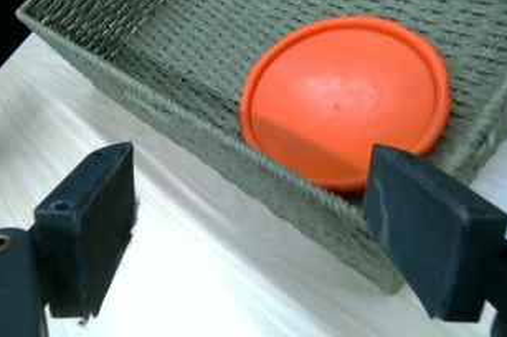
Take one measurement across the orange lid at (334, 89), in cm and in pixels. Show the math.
Physical span ≈ 14.7 cm
Edge pixels: (266, 51), (432, 146)
Apparent span = √((432 - 266)² + (146 - 51)²) = 191 px
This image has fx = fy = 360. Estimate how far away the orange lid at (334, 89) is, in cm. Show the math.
Depth = focal length × physical span / apparent span = 360 × 14.7 / 191 = 27.7 cm
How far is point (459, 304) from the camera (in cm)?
6.9
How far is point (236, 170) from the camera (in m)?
0.223
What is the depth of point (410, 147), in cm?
23.4
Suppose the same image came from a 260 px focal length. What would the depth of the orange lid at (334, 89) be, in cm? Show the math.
Depth = focal length × physical span / apparent span = 260 × 14.7 / 191 = 20.0 cm
